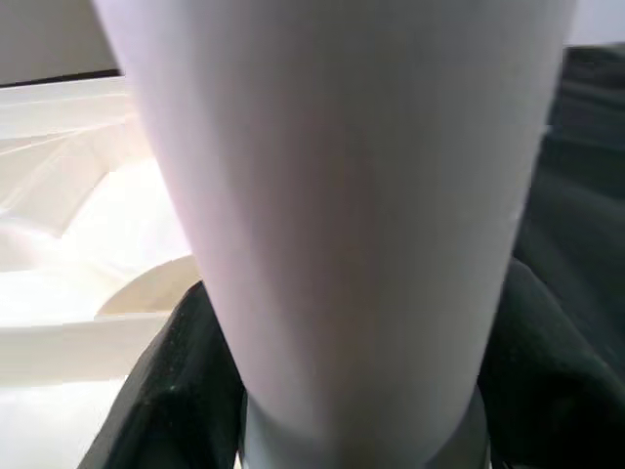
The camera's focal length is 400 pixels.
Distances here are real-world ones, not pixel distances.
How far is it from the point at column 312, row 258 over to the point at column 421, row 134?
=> 0.8 inches.
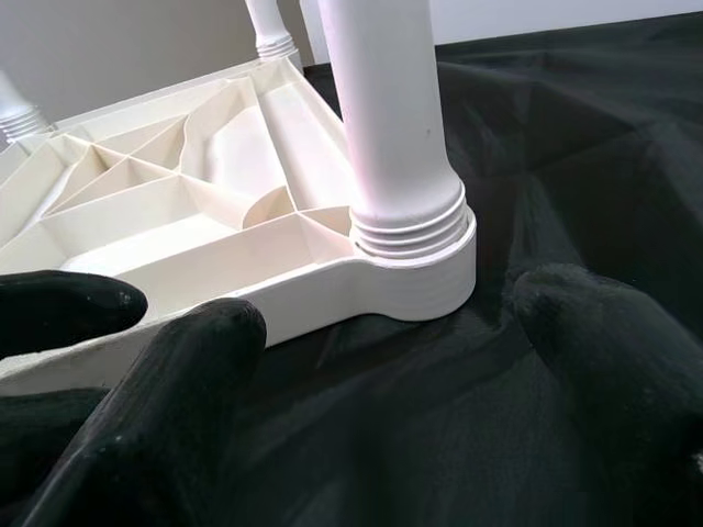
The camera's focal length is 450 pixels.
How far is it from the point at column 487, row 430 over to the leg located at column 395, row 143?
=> 3.8 inches.
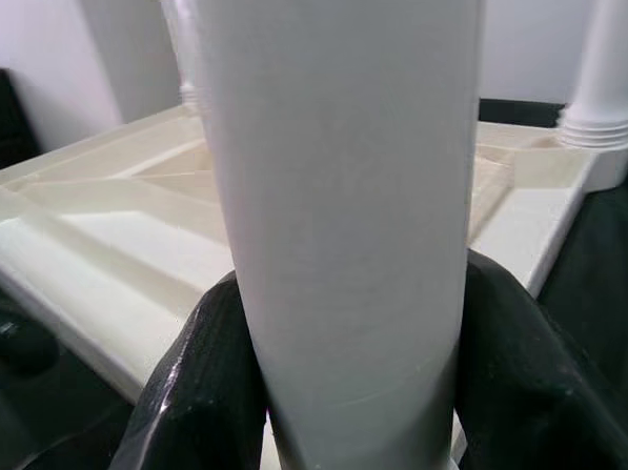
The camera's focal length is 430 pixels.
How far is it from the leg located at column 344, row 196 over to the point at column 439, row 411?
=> 1.6 inches.
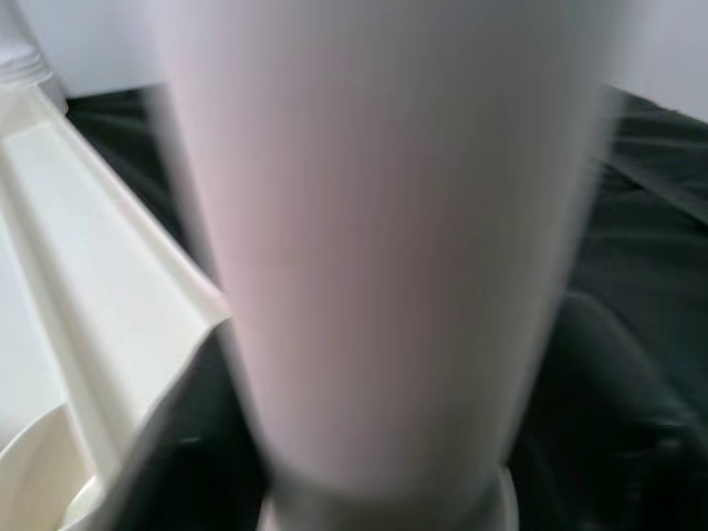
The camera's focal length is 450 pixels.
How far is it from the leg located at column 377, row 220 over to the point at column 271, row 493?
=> 1.7 inches.
